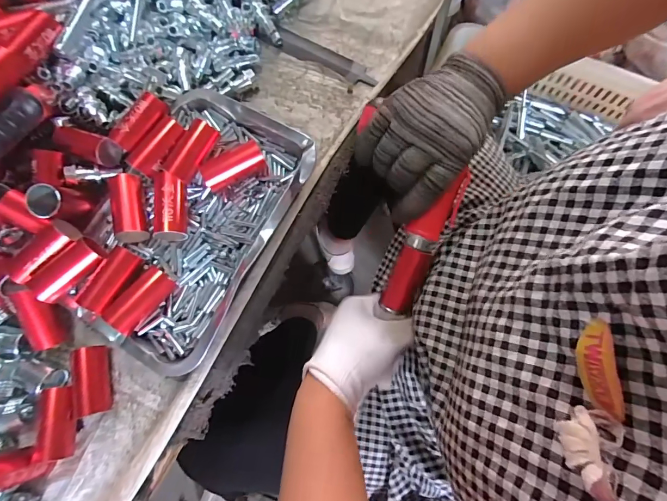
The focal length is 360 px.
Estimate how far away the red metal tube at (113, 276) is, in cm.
33.1
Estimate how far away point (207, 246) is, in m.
0.329
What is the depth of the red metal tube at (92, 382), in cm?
33.1
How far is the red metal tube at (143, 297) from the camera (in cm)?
32.7
